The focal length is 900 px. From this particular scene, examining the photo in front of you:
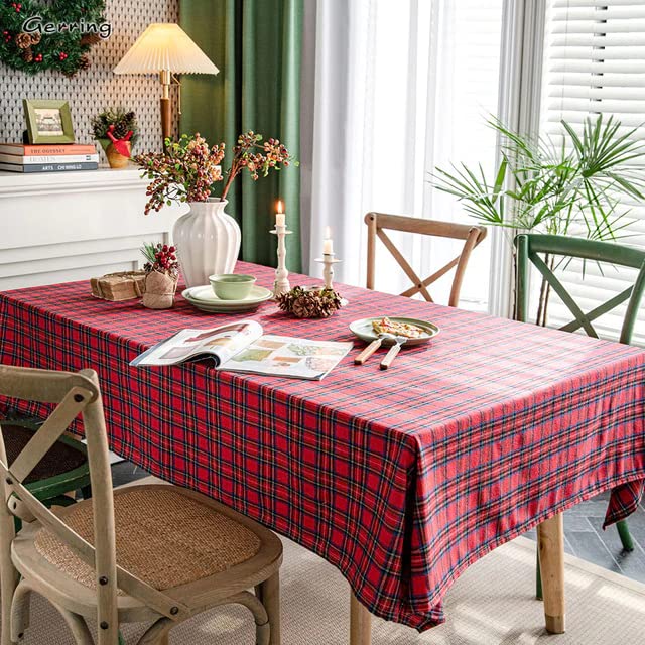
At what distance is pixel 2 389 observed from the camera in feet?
4.80

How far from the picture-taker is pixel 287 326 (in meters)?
2.22

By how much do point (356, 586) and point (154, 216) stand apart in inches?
95.5

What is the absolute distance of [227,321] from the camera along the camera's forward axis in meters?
2.26

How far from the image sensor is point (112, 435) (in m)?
2.14

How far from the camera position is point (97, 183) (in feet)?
11.4

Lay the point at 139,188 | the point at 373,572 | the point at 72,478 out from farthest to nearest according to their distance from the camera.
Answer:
the point at 139,188
the point at 72,478
the point at 373,572

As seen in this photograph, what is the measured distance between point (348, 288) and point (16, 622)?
1.32 meters

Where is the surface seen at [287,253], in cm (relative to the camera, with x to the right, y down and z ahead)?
(-15, -31, 397)

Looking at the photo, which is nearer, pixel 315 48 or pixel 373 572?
pixel 373 572

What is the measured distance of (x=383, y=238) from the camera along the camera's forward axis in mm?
3033

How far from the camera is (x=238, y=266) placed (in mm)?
2924

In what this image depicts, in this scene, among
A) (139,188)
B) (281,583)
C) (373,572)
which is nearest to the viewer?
(373,572)

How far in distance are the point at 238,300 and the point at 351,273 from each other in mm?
1574

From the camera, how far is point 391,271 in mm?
3787

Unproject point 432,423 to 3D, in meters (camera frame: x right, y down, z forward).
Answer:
(0.19, 0.17, 1.55)

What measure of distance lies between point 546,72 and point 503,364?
68.3 inches

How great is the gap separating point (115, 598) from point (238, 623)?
0.82 m

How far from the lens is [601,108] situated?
124 inches

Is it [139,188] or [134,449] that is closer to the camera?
[134,449]

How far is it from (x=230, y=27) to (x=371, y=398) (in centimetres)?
272

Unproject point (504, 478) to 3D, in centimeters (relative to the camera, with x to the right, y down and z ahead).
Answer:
(34, 30, 170)

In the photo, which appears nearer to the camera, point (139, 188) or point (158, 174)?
point (158, 174)
